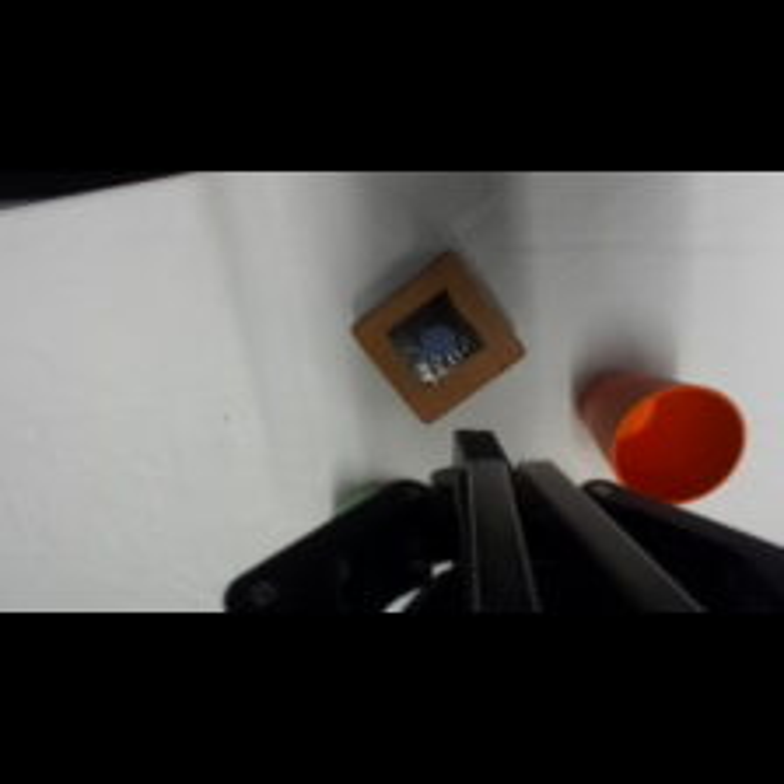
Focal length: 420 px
Tell me the distance from the viewpoint to the block. (in mm)
Answer: 293
Width across the block, please. (in mm)
Answer: 86
